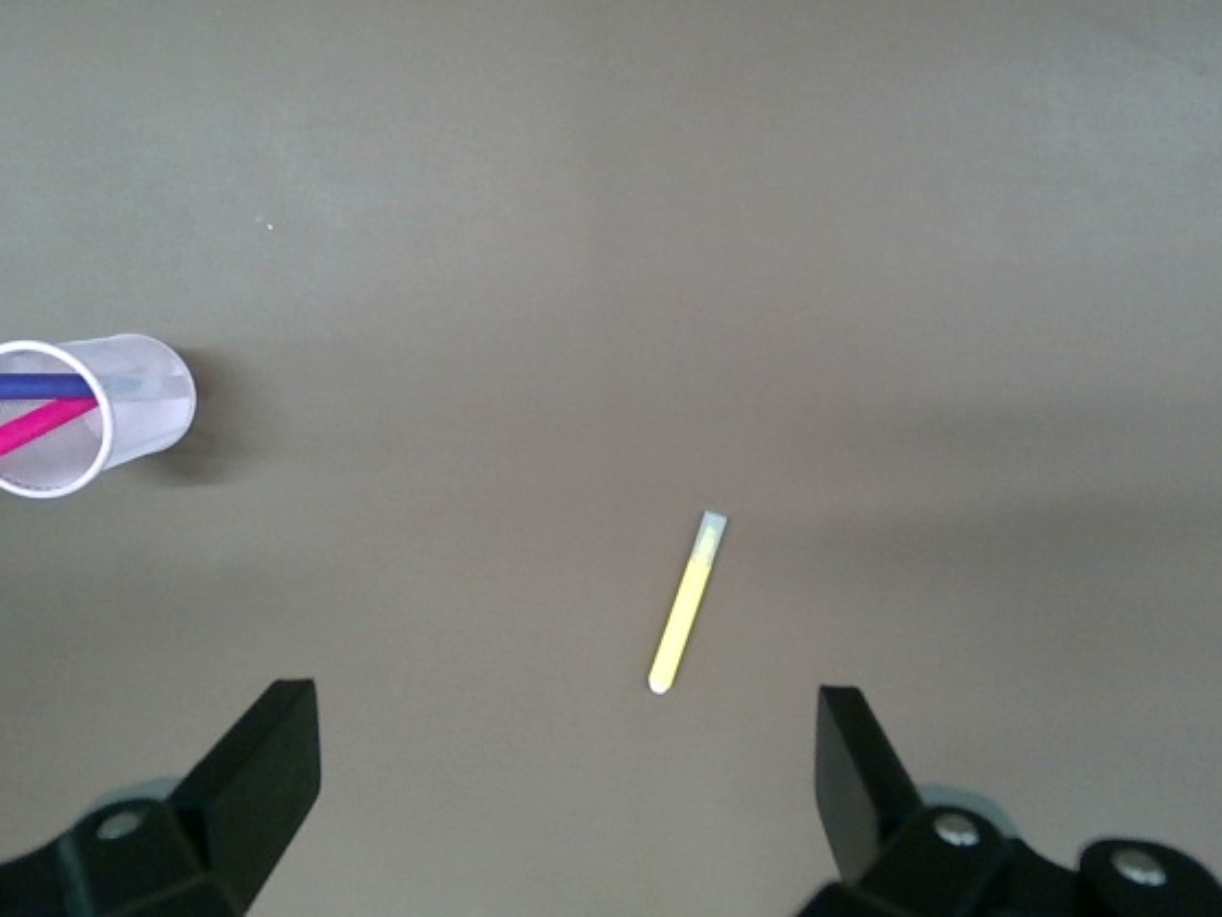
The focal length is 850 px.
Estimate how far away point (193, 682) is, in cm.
60.1
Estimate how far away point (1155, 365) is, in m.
0.553
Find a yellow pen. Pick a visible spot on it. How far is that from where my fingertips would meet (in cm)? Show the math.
Where the fingertips would meet: at (576, 704), depth ≈ 16.4 cm
Yellow pen: at (681, 629), depth ≈ 58.6 cm
Ahead = object depth − fingertip depth = 58.6 − 16.4 = 42.2 cm
Right of the fingertips ≈ 4.6 cm
Down from the fingertips ≈ 10.2 cm
Distance = √(ahead² + right² + down²) = √(42.2² + 4.6² + 10.2²) = 43.7 cm
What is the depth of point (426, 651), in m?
0.594
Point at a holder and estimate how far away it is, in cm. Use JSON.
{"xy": [116, 413], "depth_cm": 48.1}
